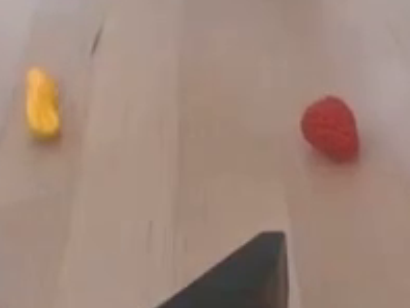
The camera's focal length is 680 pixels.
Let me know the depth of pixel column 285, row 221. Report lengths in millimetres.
273

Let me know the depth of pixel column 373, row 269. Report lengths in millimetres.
243

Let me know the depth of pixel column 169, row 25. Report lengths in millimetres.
408

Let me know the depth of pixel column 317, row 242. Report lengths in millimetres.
260

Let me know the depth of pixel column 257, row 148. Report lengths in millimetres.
309

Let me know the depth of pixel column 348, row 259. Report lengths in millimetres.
250

